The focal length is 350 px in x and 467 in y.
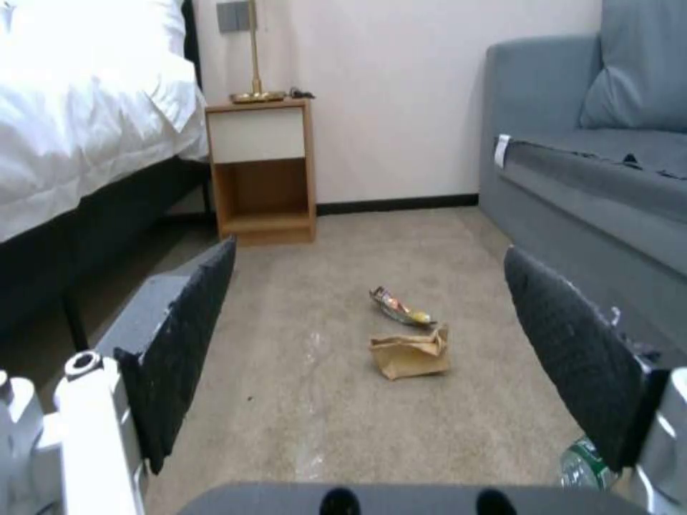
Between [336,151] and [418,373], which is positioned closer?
[418,373]

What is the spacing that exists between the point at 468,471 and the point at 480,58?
4.862 feet

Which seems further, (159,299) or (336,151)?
(336,151)

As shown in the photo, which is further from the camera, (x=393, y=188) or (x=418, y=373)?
(x=393, y=188)

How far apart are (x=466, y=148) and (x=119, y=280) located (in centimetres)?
157.1

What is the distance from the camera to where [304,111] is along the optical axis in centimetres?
136.2

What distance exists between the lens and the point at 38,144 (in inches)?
24.07

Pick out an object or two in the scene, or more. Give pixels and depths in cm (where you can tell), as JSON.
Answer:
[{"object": "green label", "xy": [592, 455]}, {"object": "crumpled brown paper bag", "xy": [409, 352], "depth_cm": 78.9}, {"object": "shiny wrapper", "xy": [399, 307], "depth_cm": 99.6}]

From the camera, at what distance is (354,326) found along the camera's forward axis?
97.5cm

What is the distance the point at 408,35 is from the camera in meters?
1.604

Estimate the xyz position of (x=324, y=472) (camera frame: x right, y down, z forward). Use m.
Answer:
(-0.031, 0.284, 0.606)

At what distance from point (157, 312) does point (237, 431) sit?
65.4 cm

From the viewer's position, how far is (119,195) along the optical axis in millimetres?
913

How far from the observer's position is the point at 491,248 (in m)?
1.361

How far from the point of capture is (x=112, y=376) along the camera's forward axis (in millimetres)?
82

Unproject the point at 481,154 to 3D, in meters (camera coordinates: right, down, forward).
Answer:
(0.685, -0.371, 1.697)

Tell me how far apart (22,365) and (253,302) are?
57.8 centimetres

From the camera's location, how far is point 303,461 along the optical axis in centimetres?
62.6
